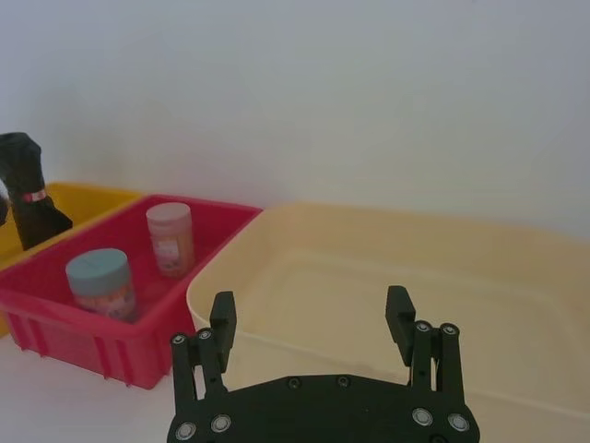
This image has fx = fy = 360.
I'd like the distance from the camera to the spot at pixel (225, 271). Approx. 35.5 cm.
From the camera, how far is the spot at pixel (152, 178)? Approx. 52.9 cm.
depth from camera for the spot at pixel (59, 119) Approx. 52.9 cm.
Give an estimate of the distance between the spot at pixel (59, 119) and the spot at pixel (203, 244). Approx. 28.7 cm.
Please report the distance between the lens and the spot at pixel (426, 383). Approx. 12.8 cm.
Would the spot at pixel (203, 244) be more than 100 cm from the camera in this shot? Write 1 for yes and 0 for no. 0
